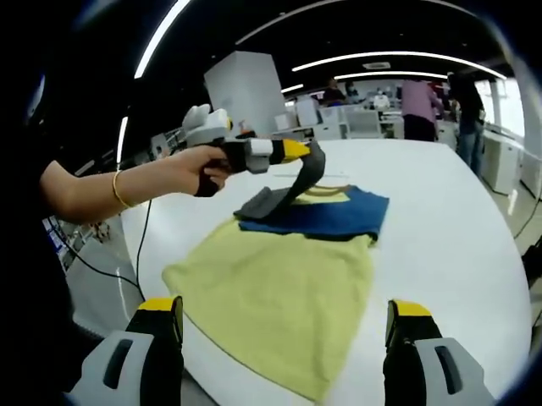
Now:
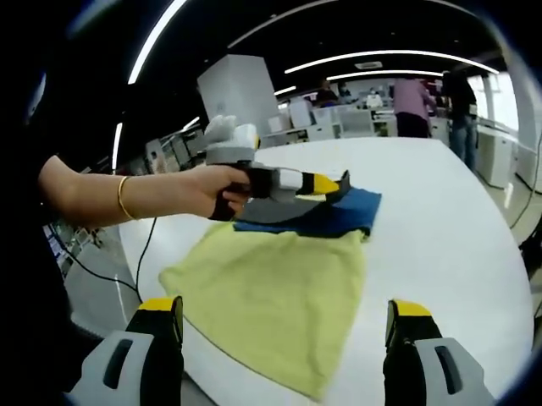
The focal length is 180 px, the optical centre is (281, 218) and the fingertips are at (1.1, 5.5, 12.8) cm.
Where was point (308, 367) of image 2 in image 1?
[312, 371]
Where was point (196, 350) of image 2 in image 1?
[199, 351]
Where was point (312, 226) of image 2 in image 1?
[319, 228]
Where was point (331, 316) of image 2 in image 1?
[336, 321]
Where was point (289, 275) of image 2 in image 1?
[294, 277]
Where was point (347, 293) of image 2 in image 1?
[353, 298]
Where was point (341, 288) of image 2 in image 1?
[347, 292]
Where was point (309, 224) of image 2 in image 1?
[315, 226]
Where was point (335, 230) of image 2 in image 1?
[343, 234]
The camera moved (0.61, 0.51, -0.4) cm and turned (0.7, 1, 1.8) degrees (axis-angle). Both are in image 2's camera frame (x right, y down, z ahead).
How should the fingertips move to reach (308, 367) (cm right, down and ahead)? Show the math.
In image 1: (312, 371)
Lens distortion: too large to triangulate
Estimated depth ~ 12.9 cm
Right of the camera ~ 2.6 cm
Down from the camera ~ 14.6 cm
From the fingertips = (right, down, depth) - fingertips = (2.6, 14.6, 12.9) - (1.1, 5.5, 12.8) = (1.5, 9.1, 0.1) cm
Between the fingers? no
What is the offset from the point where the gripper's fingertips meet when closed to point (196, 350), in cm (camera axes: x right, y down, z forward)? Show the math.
In image 1: (199, 351)
Lens distortion: too large to triangulate
Estimated depth ~ 16.7 cm
Right of the camera ~ -11.0 cm
Down from the camera ~ 17.2 cm
From the fingertips = (right, down, depth) - fingertips = (-11.0, 17.2, 16.7) - (1.1, 5.5, 12.8) = (-12.1, 11.7, 3.9) cm
Between the fingers? no
